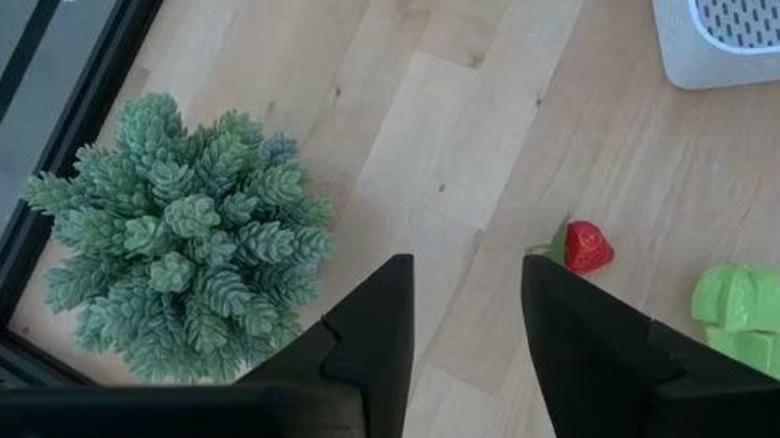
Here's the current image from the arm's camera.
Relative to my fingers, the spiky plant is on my left.
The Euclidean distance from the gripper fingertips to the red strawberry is 8.2 inches.
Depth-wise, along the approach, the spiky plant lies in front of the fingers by 4.4 inches.
